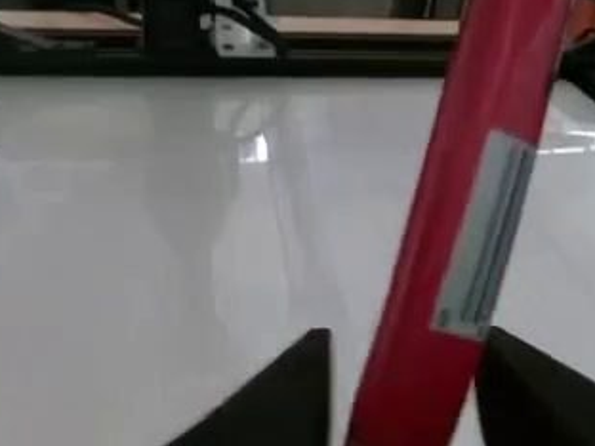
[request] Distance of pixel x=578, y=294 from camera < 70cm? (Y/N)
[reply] Y.
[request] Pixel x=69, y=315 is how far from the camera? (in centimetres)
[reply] 28.6cm.
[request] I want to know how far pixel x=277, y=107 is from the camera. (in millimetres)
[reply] 484mm.
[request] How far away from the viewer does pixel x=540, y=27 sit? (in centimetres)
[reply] 7.1cm.
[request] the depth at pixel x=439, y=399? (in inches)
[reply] 3.0in.
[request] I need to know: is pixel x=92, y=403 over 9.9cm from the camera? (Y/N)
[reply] Y.
